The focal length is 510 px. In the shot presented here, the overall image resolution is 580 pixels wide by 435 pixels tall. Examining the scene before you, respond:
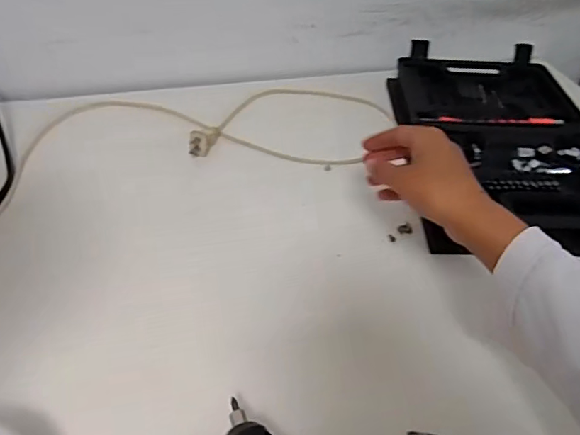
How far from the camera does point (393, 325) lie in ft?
1.350

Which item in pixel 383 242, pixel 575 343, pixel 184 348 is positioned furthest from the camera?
pixel 383 242

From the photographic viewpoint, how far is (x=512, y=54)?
0.702 meters

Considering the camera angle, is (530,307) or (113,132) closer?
(530,307)

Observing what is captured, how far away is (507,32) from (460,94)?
134 mm

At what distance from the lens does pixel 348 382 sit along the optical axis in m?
0.371

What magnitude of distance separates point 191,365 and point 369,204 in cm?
24.2

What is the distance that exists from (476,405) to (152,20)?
621 mm

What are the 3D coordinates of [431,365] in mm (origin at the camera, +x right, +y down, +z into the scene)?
(108, 113, 381)

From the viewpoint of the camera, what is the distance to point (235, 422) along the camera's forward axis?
0.331m

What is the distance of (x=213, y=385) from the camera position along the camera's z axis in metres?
0.376

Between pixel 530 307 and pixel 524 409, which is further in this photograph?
pixel 524 409

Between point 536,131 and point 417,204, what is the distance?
0.318 metres

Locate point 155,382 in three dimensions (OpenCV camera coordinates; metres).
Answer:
(-0.097, 0.120, 0.374)

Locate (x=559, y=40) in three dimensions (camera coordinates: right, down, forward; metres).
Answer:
(0.579, -0.380, 1.081)

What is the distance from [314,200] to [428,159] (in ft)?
0.581

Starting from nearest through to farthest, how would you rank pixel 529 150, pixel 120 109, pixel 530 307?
pixel 530 307
pixel 529 150
pixel 120 109

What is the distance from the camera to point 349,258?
0.470 m

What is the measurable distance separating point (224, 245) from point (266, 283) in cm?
6.0

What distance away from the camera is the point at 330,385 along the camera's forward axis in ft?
1.211

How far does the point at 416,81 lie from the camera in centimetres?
65.9

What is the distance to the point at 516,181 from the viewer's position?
506 mm

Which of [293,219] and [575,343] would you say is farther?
[293,219]
